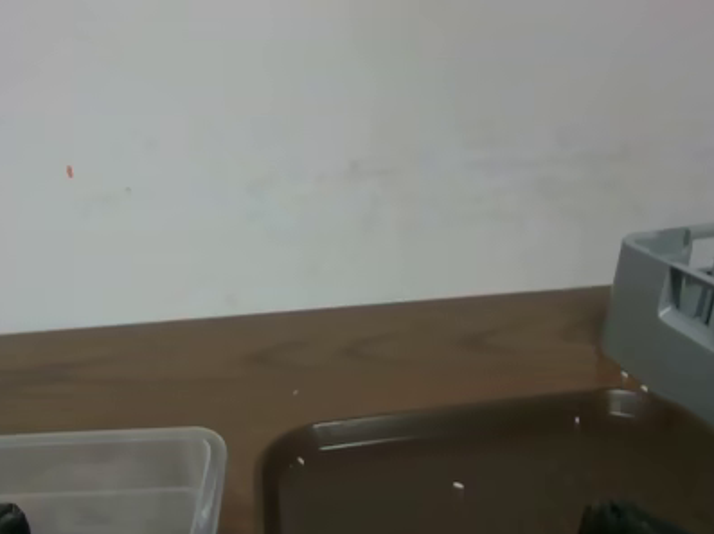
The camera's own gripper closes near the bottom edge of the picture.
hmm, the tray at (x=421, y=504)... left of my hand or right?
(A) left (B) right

B

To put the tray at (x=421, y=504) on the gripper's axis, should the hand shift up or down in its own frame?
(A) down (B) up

A

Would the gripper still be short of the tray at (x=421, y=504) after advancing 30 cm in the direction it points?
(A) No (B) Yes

A

